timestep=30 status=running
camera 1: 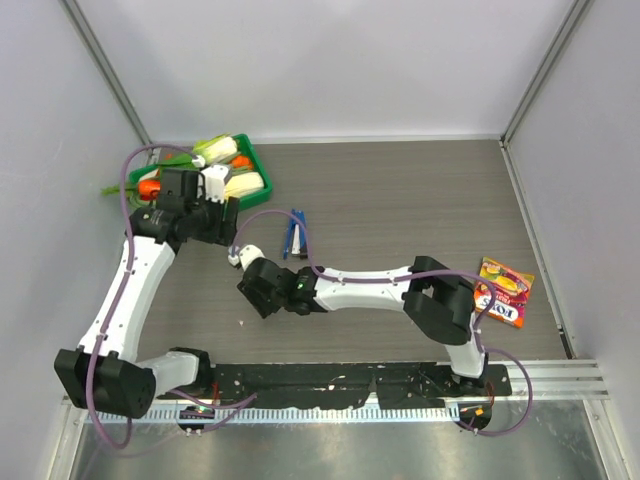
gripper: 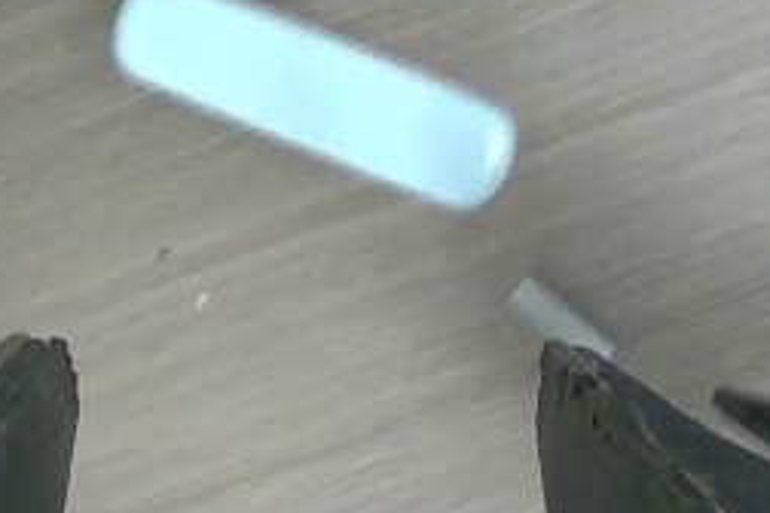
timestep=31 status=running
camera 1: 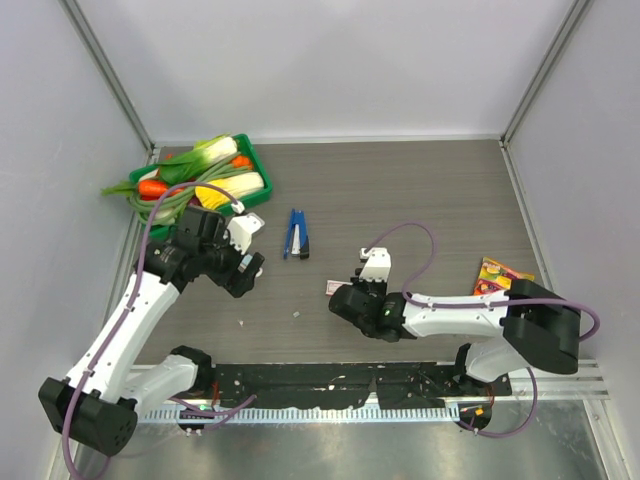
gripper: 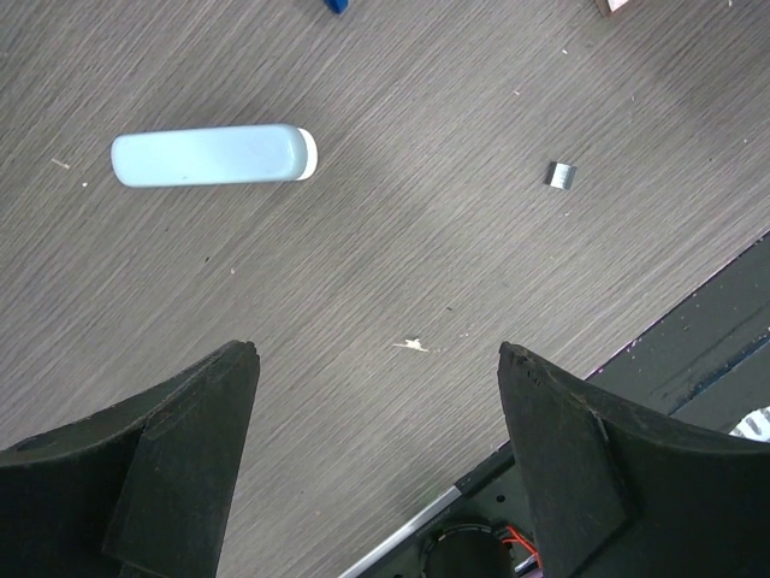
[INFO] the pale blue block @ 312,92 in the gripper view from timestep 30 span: 0.104 meters
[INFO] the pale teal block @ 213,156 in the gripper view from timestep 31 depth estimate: 0.237 meters
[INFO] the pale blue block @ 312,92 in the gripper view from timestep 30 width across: 0.030 meters
